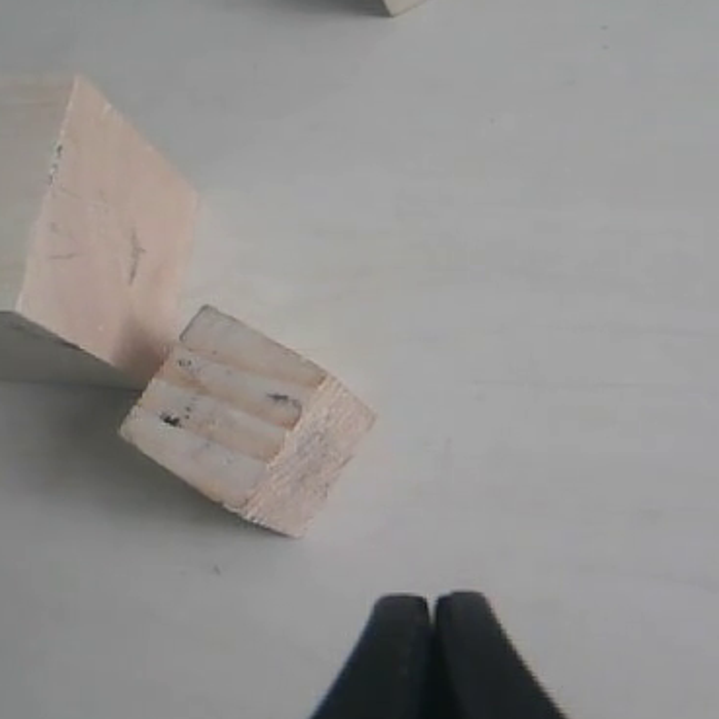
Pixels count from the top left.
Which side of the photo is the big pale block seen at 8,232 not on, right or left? right
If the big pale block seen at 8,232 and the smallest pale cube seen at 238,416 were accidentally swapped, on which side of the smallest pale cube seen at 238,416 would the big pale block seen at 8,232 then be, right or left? right
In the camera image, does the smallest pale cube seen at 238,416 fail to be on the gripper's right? yes
